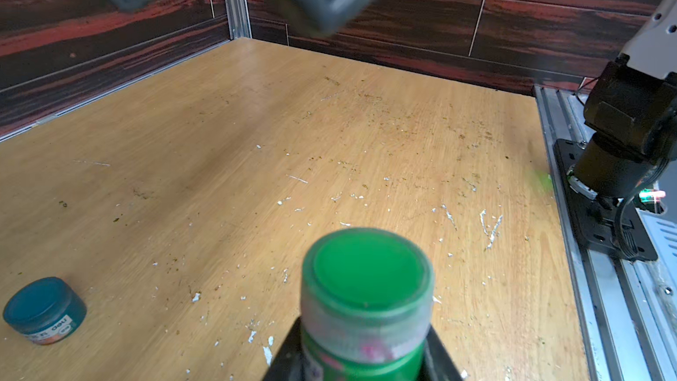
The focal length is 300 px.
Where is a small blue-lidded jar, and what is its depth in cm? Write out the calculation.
Position in the image: (43, 311)
Edge pixels: (23, 288), (66, 335)
Size in pixels = sqrt((66 - 23)**2 + (335 - 288)**2) = 64 px
True size ~ 4.3 cm
Depth = focal length * true size / size in pixels = 300 * 4.3 / 64 = 20.2 cm
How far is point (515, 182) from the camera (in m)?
0.390
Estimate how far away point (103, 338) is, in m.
0.221
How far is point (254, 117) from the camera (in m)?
0.468
